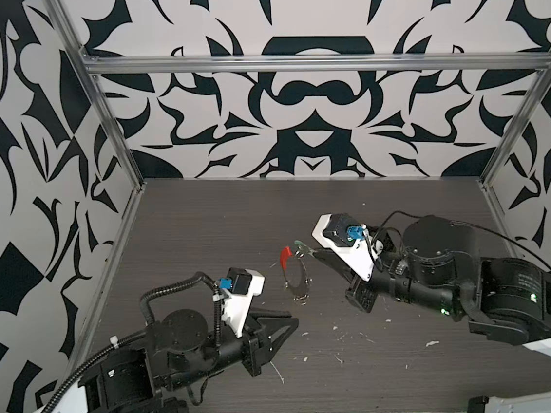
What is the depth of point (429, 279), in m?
0.384
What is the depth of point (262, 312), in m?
0.581
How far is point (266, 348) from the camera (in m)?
0.548
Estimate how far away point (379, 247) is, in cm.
47.0
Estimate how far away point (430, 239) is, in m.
0.366
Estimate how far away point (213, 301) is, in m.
0.498
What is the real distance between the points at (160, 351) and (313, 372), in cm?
50.1
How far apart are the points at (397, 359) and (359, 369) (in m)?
0.092
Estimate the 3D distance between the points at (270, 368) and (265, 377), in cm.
2.2
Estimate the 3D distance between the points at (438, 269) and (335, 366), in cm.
57.4
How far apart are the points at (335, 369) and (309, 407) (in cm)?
10.2
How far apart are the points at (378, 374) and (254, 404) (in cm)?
28.5
